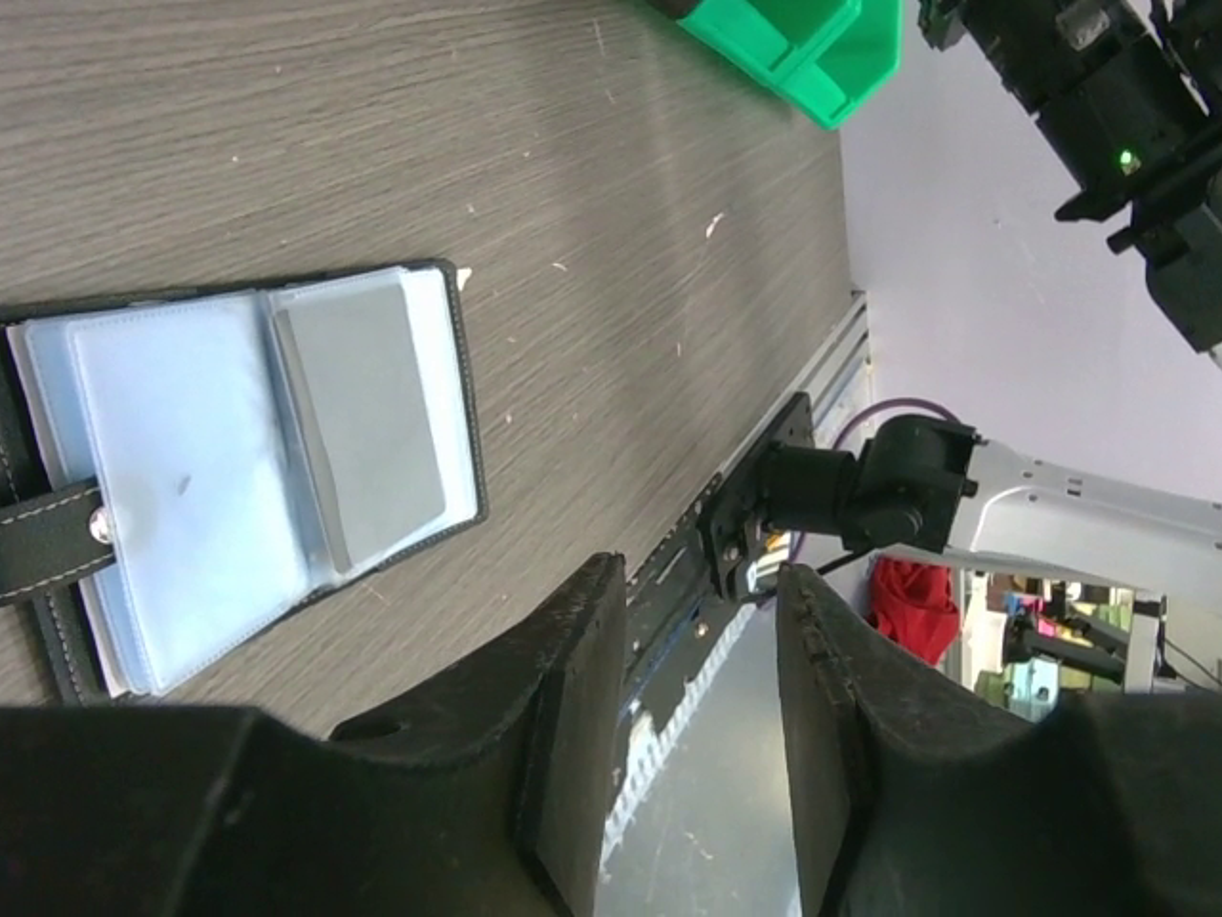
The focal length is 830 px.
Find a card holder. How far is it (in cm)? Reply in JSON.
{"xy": [247, 491], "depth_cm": 23.3}
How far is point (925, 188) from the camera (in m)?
0.743
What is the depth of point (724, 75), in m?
0.511
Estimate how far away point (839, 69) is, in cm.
58.1
